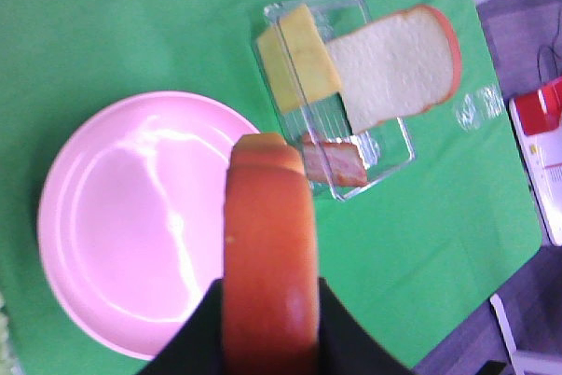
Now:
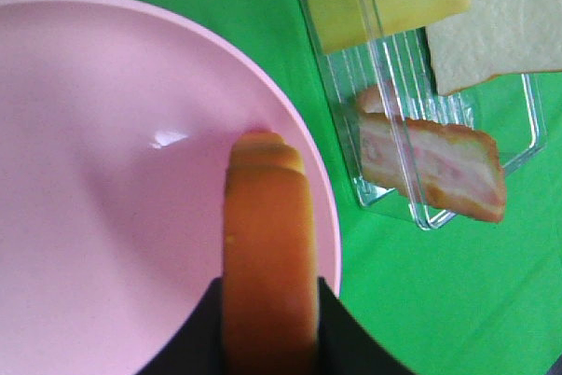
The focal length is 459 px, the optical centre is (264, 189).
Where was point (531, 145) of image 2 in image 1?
[410, 158]
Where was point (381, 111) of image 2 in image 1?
[312, 141]
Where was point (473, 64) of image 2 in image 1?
[368, 116]
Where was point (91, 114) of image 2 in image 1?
[171, 145]
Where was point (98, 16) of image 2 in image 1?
[177, 102]
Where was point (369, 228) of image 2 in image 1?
[316, 210]
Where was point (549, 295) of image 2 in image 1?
[455, 267]
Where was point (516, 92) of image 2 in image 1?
[399, 130]
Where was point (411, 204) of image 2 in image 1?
[331, 188]
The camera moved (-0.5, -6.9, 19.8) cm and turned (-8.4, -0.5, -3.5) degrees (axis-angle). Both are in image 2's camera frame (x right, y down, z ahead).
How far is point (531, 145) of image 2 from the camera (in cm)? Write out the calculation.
In image 1: (410, 158)
Lens distortion: small
Corrected for the turn = (410, 158) rotated by (8.4, 0.5, 3.5) degrees = (421, 98)
Parallax in x = 421 - 531 = -110 px
Pixels from centre = 421 - 264 = 157 px
Depth = (focal length · move right - pixels from centre · move ahead) / parallax = (459 · (-0.5) - 157 · 19.8) / (-110) = (-229.5 - 3108.6) / (-110) = -3338.1 / (-110) = 30.3 cm
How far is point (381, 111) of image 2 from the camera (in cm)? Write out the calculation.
In image 1: (312, 141)
Lens distortion: small
Corrected for the turn = (312, 141) rotated by (8.4, 0.5, 3.5) degrees = (322, 75)
Parallax in x = 322 - 381 = -59 px
Pixels from centre = 322 - 264 = 58 px
Depth = (focal length · move right - pixels from centre · move ahead) / parallax = (459 · (-0.5) - 58 · 19.8) / (-59) = (-229.5 - 1148.4) / (-59) = -1377.9 / (-59) = 23.4 cm
